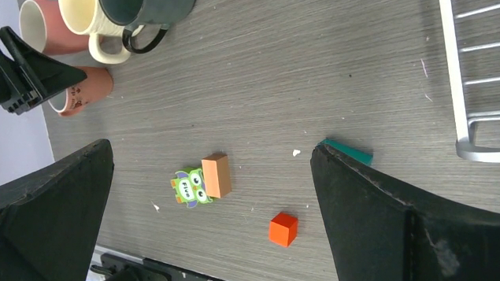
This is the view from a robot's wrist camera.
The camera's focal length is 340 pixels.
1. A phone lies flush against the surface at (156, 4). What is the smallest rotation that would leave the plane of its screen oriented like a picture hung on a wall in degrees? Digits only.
1
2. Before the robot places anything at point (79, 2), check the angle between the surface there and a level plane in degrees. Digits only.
53
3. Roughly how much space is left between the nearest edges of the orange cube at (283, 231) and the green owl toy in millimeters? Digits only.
93
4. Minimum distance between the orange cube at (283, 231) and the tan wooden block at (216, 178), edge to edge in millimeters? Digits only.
70
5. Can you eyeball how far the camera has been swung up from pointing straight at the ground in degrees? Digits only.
36
